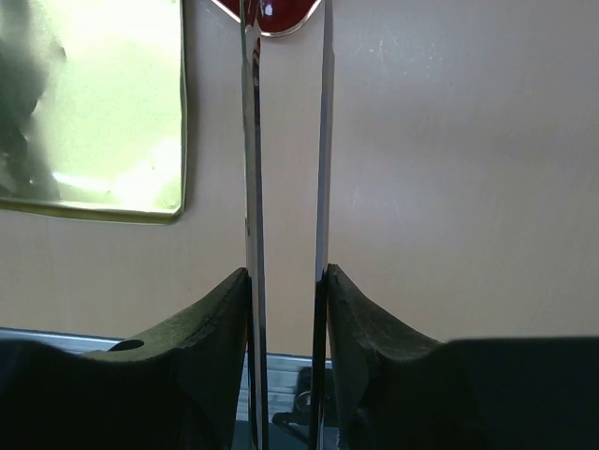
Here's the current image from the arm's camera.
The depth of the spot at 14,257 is 31.1 centimeters.
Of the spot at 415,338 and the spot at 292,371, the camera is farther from the spot at 292,371.
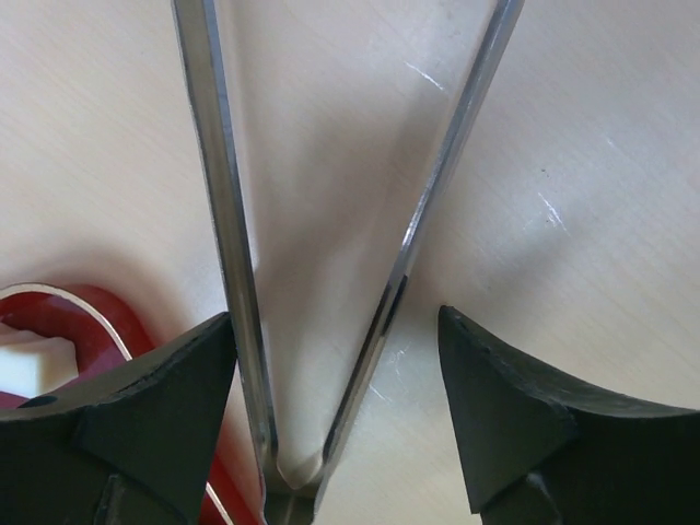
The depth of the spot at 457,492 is 16.9 centimeters.
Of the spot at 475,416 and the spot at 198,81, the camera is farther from the spot at 198,81.
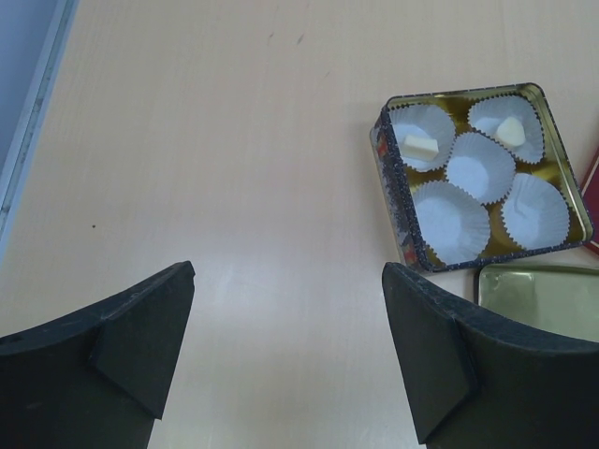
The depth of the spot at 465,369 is 7.8 centimeters.
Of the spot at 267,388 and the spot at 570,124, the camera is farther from the spot at 570,124.
